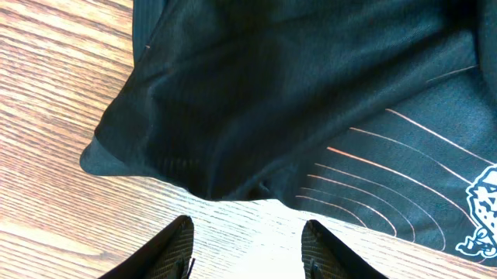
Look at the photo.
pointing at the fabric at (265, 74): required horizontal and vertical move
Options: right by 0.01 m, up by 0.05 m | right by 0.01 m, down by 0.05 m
right by 0.01 m, up by 0.05 m
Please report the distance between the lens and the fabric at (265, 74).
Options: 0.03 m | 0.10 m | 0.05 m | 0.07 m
0.10 m
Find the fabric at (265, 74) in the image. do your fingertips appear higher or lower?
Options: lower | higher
lower
